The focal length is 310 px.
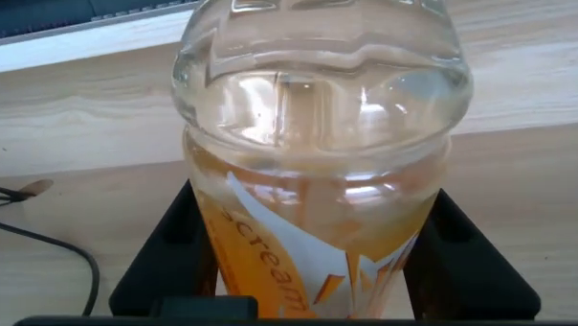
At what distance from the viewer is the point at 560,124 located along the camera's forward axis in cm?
35.8

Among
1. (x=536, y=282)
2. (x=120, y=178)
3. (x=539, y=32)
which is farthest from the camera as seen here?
(x=120, y=178)

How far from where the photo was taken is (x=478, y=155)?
32.8 cm

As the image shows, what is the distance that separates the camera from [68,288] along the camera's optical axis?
26.6 centimetres

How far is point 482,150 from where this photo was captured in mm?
338

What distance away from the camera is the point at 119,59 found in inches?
14.18

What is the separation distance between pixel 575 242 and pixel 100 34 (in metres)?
0.399

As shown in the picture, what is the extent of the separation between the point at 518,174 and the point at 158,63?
39.2cm

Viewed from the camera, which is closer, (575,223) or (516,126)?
(575,223)

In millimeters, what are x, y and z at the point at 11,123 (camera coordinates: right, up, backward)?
(-384, 55, -426)

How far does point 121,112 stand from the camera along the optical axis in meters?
0.401

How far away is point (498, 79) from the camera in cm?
33.7

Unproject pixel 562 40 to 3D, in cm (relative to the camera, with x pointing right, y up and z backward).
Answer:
(26.9, 12.1, -31.2)

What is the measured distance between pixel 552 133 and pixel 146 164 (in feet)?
1.640

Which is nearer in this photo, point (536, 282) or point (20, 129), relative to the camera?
point (536, 282)

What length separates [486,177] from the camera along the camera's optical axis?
29.8 cm

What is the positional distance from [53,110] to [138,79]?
140mm

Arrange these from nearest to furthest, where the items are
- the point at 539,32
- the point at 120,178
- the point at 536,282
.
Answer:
the point at 536,282 < the point at 539,32 < the point at 120,178

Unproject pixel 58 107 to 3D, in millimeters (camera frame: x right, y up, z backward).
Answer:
(-303, 72, -406)

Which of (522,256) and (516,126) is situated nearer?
(522,256)

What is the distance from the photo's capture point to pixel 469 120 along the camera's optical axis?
14.29 inches

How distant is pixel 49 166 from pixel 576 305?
0.603 meters

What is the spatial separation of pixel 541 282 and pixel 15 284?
41.6 cm
